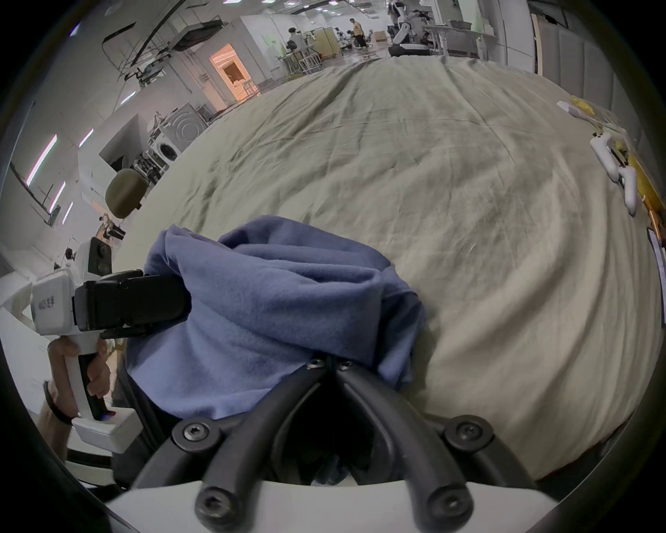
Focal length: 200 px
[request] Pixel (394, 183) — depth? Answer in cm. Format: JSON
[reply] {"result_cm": 15.2}
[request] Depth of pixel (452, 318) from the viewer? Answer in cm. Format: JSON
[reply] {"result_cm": 9.9}
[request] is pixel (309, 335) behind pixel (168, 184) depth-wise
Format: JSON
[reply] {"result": false}
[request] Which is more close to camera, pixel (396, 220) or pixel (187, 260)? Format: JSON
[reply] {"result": "pixel (187, 260)"}
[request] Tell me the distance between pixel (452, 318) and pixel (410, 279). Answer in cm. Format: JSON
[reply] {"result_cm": 3.6}
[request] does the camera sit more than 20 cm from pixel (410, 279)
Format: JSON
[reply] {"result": false}
